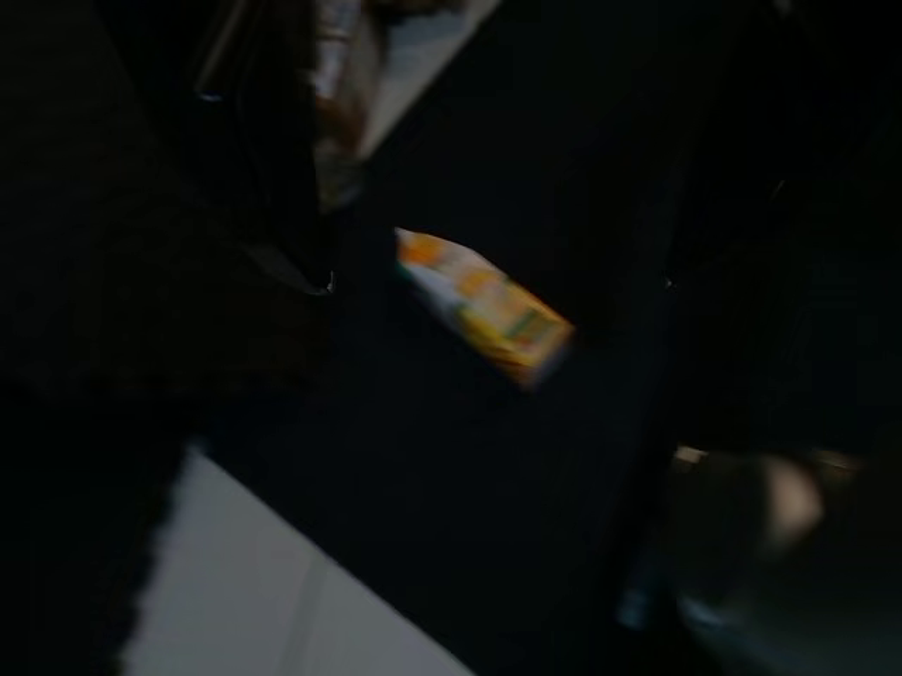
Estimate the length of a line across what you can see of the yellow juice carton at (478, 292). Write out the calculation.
Real span ~ 8.0 cm
Edges: (452, 327), (497, 269)
Span in the image = sqrt((497 - 452)**2 + (327 - 269)**2) = 73 px
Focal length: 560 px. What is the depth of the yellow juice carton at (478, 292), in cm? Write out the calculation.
Distance = focal length * real span / span in the image = 560 * 8.0 / 73 = 61.4 cm
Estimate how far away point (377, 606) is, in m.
0.568
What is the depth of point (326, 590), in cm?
57.5
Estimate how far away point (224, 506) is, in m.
0.614
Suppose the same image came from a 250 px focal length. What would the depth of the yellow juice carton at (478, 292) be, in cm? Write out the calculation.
Distance = focal length * real span / span in the image = 250 * 8.0 / 73 = 27.4 cm
